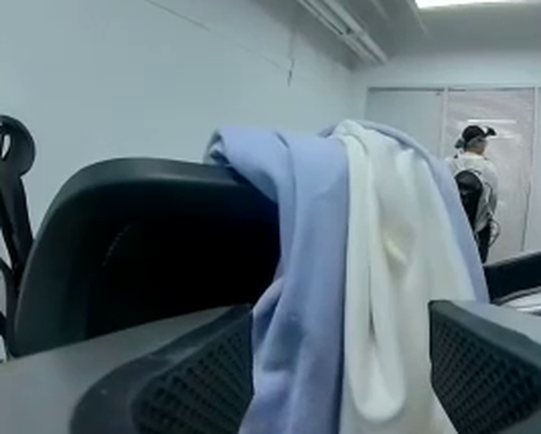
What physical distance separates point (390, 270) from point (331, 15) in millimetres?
3190

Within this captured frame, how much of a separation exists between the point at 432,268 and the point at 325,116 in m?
3.62

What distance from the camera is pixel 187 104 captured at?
2.19 metres

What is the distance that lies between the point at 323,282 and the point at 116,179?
92mm

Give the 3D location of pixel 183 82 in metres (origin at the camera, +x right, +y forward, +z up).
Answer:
(-0.668, 2.119, 0.955)

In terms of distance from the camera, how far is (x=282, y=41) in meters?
2.72

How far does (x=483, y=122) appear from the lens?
2820 mm

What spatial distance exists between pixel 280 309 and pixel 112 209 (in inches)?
3.28

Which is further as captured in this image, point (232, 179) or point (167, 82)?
point (167, 82)

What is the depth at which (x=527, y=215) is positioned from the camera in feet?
8.61

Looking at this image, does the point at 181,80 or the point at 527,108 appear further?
the point at 527,108

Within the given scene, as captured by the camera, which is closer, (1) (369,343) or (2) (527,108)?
(1) (369,343)

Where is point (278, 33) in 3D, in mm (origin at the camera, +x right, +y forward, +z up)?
(18, 2671, 1776)

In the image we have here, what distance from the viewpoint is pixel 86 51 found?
1.59 m

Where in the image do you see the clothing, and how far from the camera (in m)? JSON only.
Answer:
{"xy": [333, 313], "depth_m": 0.116}

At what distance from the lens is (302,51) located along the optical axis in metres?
2.97

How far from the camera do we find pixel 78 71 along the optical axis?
63.02 inches

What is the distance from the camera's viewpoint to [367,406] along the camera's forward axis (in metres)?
0.10
